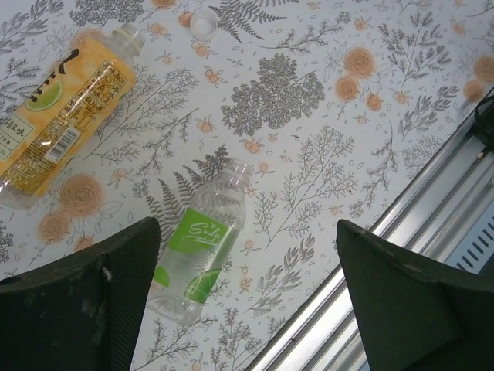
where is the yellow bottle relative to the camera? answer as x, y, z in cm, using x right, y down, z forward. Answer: (-17.7, -5.0, 27.0)
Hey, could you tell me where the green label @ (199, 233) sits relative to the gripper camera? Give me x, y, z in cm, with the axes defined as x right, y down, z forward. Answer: (-4.0, 4.3, 27.3)
